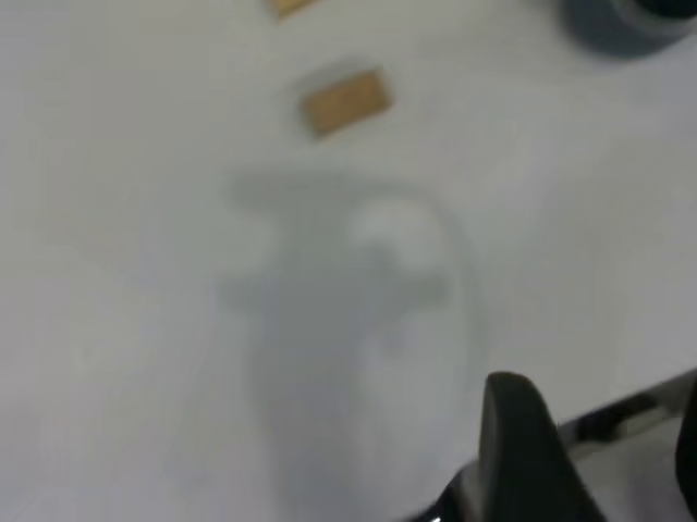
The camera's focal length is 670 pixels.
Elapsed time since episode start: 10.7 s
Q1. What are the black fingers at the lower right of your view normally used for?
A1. They are normally used for grasping and holding objects.

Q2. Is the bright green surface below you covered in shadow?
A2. The surface isn't bright green; it's a pale greyish white, and only part of it is in shadow.

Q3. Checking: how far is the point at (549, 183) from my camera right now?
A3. Estimated at 19.9 in.

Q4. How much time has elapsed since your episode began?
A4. 10.7 seconds

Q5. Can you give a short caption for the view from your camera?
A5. Gripper's shadow on a pale surface

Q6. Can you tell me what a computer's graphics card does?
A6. It processes and renders images so they can be shown on a display.

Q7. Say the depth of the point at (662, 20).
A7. Approximately 17.5 in.

